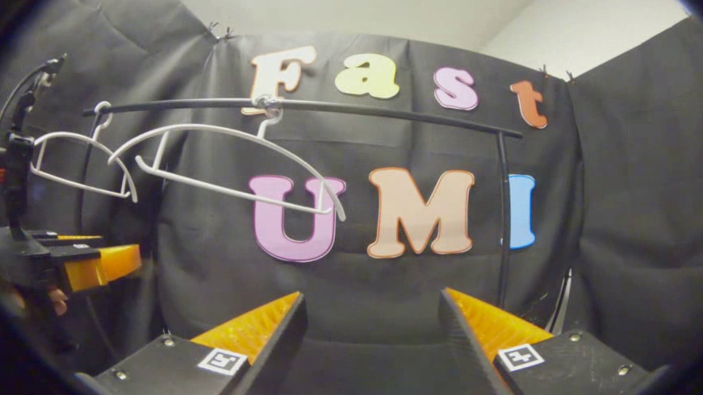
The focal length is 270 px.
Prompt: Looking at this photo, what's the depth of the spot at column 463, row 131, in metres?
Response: 0.882 m.

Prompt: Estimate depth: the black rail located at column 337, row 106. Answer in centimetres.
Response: It's 42.0 cm away.

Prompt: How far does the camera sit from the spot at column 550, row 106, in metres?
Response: Roughly 0.979 m.

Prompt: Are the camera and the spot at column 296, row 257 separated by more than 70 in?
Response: no

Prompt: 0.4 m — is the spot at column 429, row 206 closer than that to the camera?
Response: no

